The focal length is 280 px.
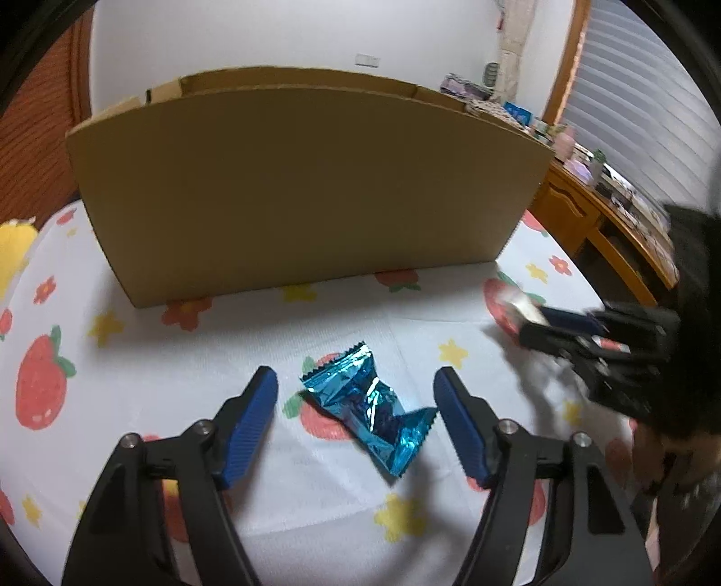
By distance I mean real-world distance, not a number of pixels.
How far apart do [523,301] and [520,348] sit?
37 mm

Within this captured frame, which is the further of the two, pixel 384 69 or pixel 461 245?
pixel 384 69

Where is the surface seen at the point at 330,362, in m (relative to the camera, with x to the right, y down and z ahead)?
(-0.013, 0.031, 0.133)

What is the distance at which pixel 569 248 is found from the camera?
39.98 inches

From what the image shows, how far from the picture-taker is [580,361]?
0.363 ft

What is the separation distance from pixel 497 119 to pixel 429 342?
21.1 cm

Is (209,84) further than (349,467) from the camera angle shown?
Yes

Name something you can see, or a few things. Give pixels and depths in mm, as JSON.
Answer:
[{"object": "blue foil candy", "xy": [370, 406], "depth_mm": 119}, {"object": "tabletop", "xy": [271, 451], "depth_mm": 110}, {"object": "cardboard box", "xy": [307, 180], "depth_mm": 121}]

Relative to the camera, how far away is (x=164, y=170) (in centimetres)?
8.7

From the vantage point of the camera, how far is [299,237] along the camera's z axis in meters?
0.148

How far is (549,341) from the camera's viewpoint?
0.136m

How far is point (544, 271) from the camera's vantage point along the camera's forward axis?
0.832 ft

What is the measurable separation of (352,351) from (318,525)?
0.288 ft

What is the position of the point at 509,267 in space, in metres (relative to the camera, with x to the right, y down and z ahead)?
(0.149, -0.032, 0.243)

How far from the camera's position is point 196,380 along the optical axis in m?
0.124

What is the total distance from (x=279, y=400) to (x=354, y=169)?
119 millimetres

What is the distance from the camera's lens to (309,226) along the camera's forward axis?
0.144 m

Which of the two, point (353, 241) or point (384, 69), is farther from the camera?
point (384, 69)
